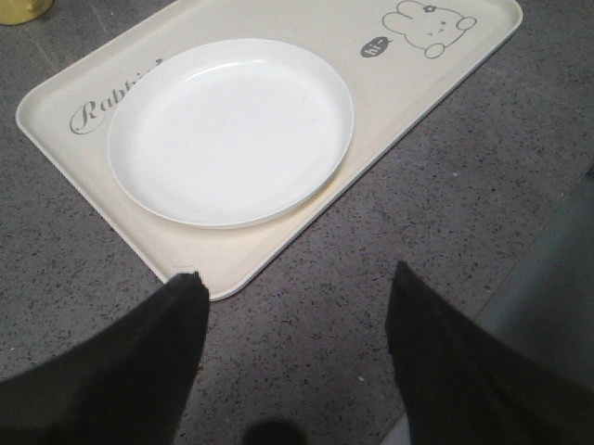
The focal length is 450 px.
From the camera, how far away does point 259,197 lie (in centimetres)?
32.2

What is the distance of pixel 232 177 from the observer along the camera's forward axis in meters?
0.33

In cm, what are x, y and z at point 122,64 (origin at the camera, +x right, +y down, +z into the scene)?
(-16.0, -12.5, 41.7)

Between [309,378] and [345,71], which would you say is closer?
[309,378]

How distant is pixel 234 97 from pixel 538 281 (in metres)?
0.26

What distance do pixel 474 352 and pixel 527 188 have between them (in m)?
0.27

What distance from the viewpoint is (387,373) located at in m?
0.26

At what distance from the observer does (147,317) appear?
3.53 inches

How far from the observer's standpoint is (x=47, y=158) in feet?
1.20

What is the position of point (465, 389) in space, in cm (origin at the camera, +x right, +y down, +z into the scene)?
(2.9, 3.3, 8.0)

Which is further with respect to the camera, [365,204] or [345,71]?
[345,71]

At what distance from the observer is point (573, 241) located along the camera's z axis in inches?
11.39

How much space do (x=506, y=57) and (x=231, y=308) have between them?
301 mm

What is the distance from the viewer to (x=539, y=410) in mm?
65

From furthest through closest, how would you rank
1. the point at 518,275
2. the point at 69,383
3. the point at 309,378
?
the point at 518,275 → the point at 309,378 → the point at 69,383

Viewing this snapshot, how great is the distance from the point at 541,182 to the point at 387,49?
0.561 ft

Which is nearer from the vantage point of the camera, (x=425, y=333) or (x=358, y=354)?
(x=425, y=333)

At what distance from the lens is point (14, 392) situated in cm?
6.6

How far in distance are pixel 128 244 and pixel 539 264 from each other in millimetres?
262

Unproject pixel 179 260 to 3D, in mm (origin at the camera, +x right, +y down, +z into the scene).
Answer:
(-78, 39, 303)

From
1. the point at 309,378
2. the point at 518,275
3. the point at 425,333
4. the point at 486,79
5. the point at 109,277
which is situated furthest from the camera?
the point at 486,79

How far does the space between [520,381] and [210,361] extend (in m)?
0.22

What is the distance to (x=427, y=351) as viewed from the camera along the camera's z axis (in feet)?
0.32
